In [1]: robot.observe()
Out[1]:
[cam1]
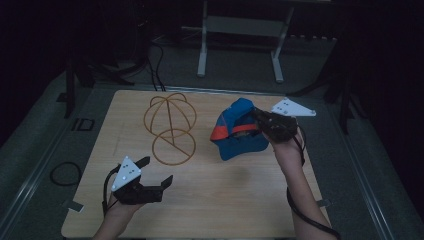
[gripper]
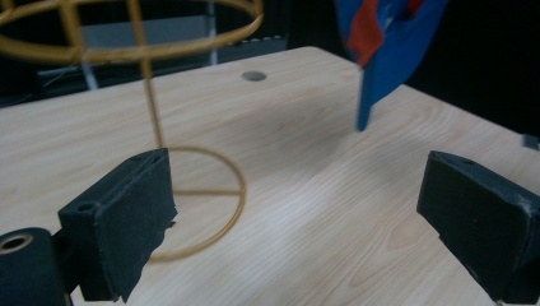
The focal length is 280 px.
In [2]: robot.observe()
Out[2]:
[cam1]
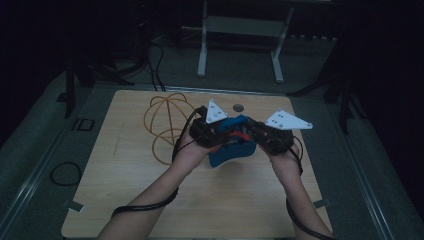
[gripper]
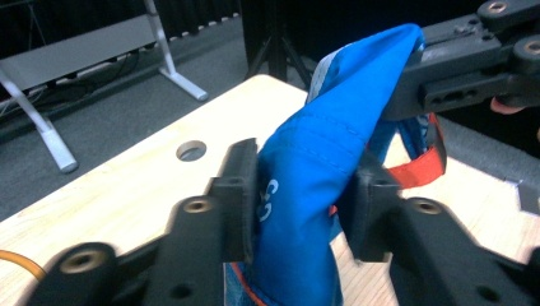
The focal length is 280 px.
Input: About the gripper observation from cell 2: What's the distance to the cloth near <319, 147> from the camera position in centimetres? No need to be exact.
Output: About 9 centimeters from the camera.
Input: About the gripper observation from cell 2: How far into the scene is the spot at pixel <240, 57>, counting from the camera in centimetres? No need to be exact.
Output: 195 centimeters or so.
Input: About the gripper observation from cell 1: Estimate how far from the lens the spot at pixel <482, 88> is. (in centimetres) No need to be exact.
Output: 67 centimeters, roughly.
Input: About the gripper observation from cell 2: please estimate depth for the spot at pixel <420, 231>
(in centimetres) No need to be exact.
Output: The camera is 6 centimeters from the spot at pixel <420, 231>.
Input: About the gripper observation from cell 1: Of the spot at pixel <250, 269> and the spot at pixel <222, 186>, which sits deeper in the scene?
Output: That would be the spot at pixel <222, 186>.
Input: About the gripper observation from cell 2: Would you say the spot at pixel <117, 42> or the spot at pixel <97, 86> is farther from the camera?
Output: I'd go with the spot at pixel <97, 86>.
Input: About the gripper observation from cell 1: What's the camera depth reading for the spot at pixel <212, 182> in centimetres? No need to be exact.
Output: Somewhere near 32 centimeters.
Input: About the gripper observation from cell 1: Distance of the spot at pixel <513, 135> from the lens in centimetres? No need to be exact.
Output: 45 centimeters.
